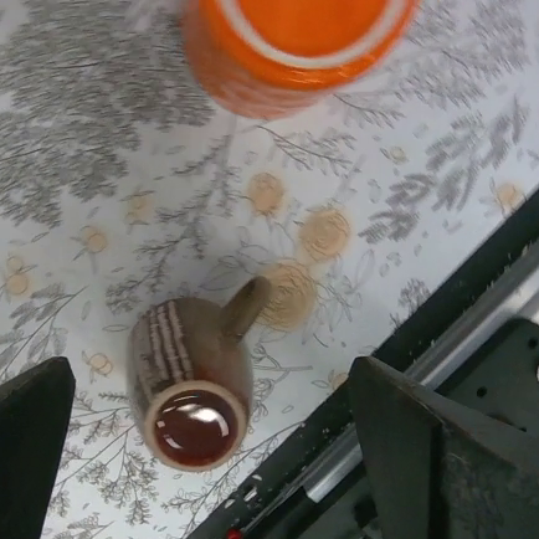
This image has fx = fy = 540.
Prompt: If a level laser beam moves upward across the image from its bottom, which of the orange cup at (291,37) or the small brown cup at (191,384) does it cross first?
Response: the small brown cup

Prompt: Suppose a hand passes sideways just in front of the lens, blocking the small brown cup at (191,384) earlier than the orange cup at (291,37). From which side, left or right, did it enter?
Response: left

